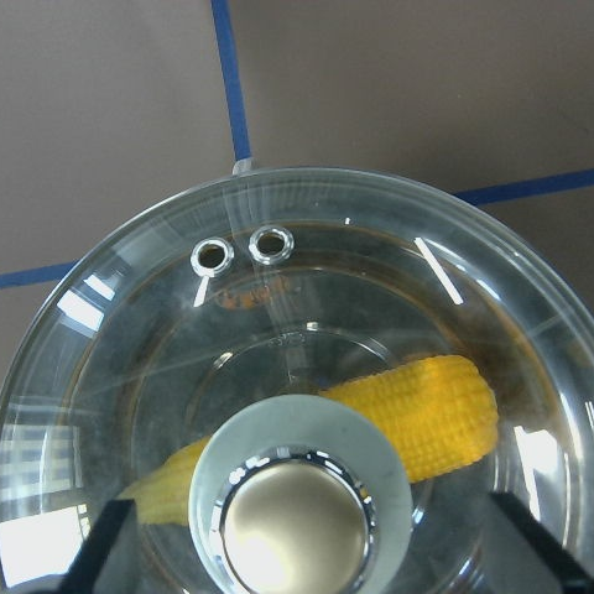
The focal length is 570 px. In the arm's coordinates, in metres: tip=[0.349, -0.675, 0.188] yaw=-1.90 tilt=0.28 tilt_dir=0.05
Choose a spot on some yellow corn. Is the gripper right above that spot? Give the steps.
Yellow corn: at (428, 416)
Spot straight below the gripper: (306, 508)
Error right in the image ≈ 0.049 m
Error up in the image ≈ 0.021 m
Image right, in the arm's axes = (cos(yaw), sin(yaw)) = (cos(-1.90), sin(-1.90)) = (-0.323, -0.946)
Image up, in the arm's axes = (-sin(yaw), cos(yaw)) = (0.946, -0.323)
Move = error right · image right + error up · image up = 0.049 · (-0.323, -0.946) + 0.021 · (0.946, -0.323) = (0.004, -0.053) m
Goal = tip + move = (0.349, -0.675) + (0.004, -0.053) = (0.353, -0.728) m
Length of the move = √(0.004² + (-0.053)²) = 0.053 m
Lined up (within 0.02 m)? 0.053 ≥ 0.02, so no
